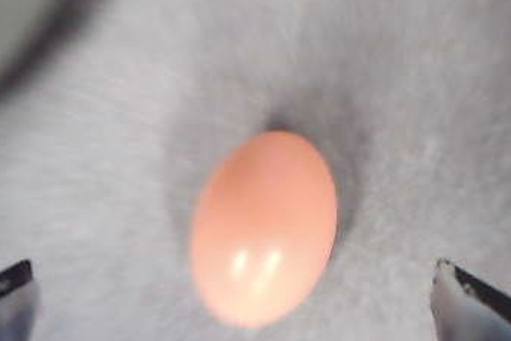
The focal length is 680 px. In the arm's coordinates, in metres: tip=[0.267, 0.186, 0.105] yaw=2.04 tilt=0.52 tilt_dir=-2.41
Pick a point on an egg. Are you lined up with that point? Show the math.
Egg: at (263, 228)
Spot straight below the gripper: (263, 266)
Error right in the picture ~ 0.000 m
Error up in the picture ~ 0.010 m
Picture right, in the arm's axes = (cos(yaw), sin(yaw)) = (cos(2.04), sin(2.04)) = (-0.452, 0.892)
Picture up, in the arm's axes = (-sin(yaw), cos(yaw)) = (-0.892, -0.452)
Move = error right * picture right + error up * picture up = 0.000 * (-0.452, 0.892) + 0.010 * (-0.892, -0.452) = (-0.009, -0.005) m
Goal = tip + move = (0.267, 0.186) + (-0.009, -0.005) = (0.258, 0.181) m
Length of the move = sqrt((-0.009)**2 + (-0.005)**2) = 0.010 m
Lined up (within 0.02 m)? 0.010 < 0.02, so yes
